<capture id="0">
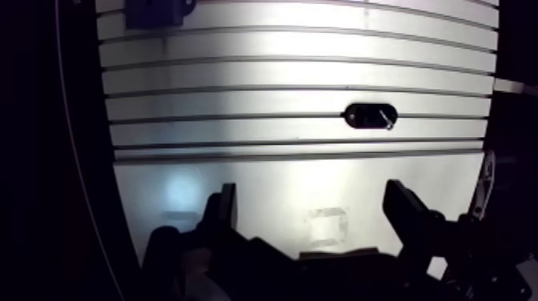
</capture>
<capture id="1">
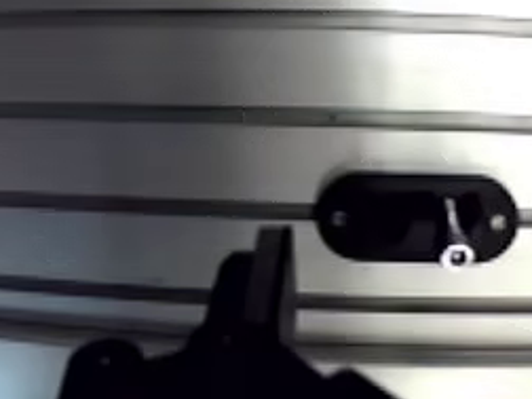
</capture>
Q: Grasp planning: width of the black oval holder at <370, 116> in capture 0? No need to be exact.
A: The black oval holder at <370, 116> in capture 0: about 2 inches.
